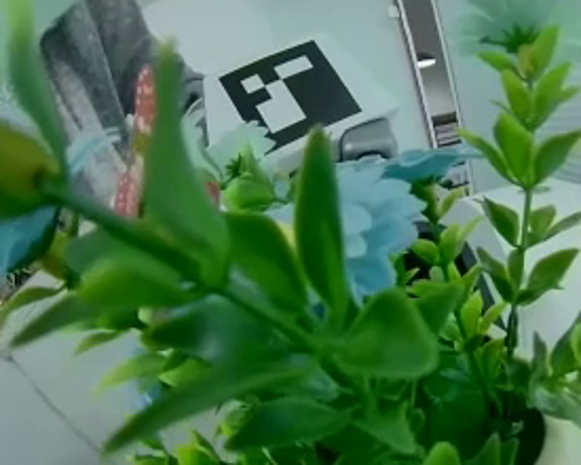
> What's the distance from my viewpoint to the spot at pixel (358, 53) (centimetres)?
roughly 226.8 centimetres
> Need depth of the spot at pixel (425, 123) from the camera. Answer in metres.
roughly 2.260 metres
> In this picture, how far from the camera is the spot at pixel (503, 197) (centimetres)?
roughly 55.0 centimetres
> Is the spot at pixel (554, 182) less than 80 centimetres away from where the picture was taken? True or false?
true
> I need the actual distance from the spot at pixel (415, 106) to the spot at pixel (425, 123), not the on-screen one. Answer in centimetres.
roughly 14.1 centimetres
